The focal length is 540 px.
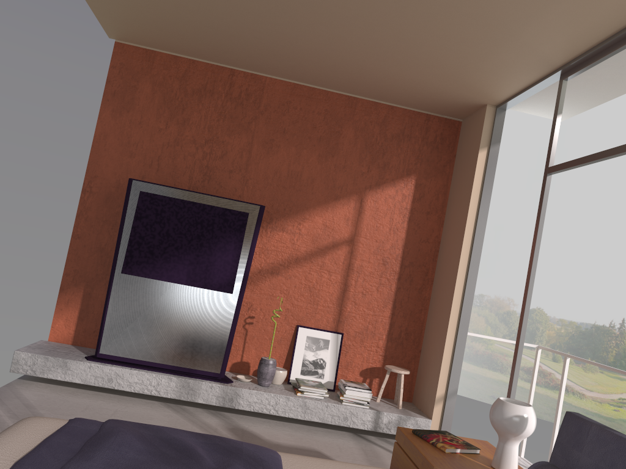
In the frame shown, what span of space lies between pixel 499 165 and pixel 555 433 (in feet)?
61.5

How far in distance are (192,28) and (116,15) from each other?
660 mm

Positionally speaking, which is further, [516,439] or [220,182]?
[220,182]

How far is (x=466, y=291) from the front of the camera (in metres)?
4.83

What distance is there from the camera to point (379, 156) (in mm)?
5412

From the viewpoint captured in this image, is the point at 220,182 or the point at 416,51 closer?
the point at 416,51

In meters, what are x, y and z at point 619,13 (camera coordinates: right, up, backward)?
(1.77, 1.28, -3.13)

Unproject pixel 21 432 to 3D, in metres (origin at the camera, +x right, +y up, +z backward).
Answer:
(-1.08, -0.74, -2.01)

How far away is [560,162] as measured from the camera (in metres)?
20.6

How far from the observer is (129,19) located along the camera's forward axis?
4598mm

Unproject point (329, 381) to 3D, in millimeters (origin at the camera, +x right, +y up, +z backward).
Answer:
(154, -1399, -5159)

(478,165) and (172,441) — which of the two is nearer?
(172,441)

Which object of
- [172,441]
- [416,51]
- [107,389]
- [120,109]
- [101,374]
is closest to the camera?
[172,441]

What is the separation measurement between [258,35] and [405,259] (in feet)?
8.27

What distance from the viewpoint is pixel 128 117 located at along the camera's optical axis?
16.8 ft

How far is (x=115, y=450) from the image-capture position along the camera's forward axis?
190 cm

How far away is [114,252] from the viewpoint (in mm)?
5065

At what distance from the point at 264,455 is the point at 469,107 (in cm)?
399

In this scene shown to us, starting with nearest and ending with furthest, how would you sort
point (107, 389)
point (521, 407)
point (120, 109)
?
1. point (521, 407)
2. point (107, 389)
3. point (120, 109)

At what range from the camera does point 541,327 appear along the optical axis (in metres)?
20.0

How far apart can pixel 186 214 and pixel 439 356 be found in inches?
102

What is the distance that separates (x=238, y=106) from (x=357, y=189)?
4.64ft

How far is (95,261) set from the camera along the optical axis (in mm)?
5040
